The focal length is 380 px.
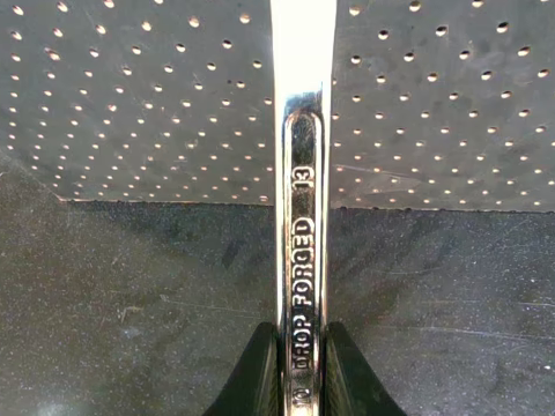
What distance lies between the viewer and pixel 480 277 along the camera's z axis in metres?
0.264

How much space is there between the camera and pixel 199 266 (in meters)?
0.314

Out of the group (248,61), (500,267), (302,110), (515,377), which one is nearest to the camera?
(302,110)

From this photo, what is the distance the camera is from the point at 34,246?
1.178ft

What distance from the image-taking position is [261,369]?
0.077 metres

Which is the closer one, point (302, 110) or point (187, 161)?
point (302, 110)

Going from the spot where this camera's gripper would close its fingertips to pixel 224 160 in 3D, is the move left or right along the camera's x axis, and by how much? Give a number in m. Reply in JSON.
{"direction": "left", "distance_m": 0.042}

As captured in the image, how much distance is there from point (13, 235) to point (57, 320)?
0.111 metres

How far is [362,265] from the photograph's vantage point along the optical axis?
0.937ft

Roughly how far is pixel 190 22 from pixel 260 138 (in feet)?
0.281

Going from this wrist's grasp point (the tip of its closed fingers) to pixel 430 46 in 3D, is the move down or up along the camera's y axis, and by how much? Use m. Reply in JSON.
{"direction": "up", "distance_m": 0.113}

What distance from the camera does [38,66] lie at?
0.227 meters

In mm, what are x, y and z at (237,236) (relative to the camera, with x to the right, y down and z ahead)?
(-33, 24, 319)

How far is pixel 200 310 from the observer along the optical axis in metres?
0.297

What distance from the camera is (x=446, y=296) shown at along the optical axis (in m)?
0.263

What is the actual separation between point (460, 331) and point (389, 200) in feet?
0.348

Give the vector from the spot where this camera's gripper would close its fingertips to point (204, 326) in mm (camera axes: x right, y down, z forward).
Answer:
(-60, 56, 195)

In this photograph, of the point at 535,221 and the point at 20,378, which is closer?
the point at 535,221

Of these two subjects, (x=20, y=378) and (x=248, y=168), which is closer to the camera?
(x=248, y=168)

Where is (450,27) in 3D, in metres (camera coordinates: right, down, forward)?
(0.078, -0.082, 0.165)

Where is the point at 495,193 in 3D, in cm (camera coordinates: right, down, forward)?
(15.7, -1.0, 26.3)

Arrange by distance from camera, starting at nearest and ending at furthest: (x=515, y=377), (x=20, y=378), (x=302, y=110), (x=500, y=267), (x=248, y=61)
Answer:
(x=302, y=110)
(x=248, y=61)
(x=515, y=377)
(x=500, y=267)
(x=20, y=378)

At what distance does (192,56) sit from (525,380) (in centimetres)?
28.2

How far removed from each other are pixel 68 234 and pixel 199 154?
17.2 centimetres

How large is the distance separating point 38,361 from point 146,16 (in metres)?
0.280

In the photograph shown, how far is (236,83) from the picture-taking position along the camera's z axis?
214 mm

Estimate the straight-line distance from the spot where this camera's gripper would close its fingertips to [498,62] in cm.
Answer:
16.8
